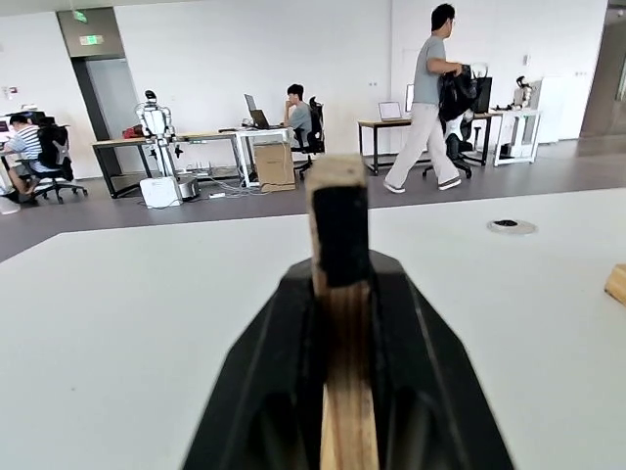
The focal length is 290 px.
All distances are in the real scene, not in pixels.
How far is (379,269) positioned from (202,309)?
0.245 m

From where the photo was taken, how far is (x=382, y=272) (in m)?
0.076

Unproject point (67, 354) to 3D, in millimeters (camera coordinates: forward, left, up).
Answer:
(233, 206, -83)

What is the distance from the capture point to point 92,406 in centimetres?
19.0

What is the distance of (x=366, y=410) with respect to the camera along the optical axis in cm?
8.4

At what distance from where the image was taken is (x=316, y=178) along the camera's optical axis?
65mm

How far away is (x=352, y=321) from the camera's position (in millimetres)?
72

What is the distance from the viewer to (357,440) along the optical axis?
0.090 meters

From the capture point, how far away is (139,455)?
0.528 ft

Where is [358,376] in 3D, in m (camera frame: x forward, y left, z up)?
(0.079, -0.008, -0.033)

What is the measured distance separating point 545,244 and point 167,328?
414 mm

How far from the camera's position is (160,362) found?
221mm

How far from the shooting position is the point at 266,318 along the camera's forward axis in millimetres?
66

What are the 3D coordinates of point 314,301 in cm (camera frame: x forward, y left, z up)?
(7.1, 0.3, -1.2)

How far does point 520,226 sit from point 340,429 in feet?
1.351
